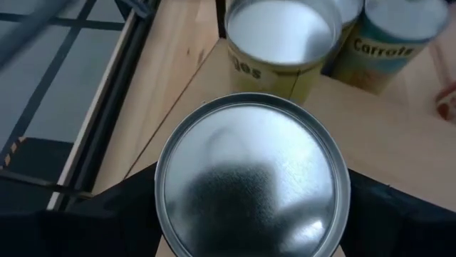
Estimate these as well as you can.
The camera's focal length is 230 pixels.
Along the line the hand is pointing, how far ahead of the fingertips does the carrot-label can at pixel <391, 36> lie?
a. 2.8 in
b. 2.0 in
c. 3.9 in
c
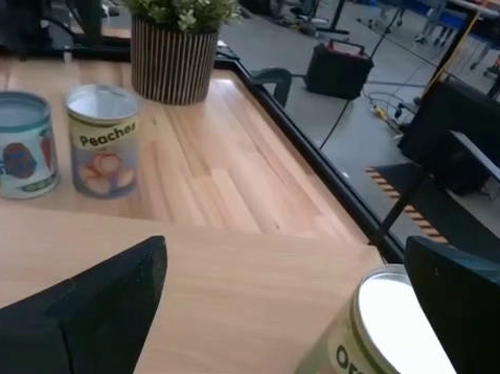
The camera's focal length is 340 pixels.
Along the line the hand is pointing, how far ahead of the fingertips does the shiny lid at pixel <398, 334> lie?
0.7 in.
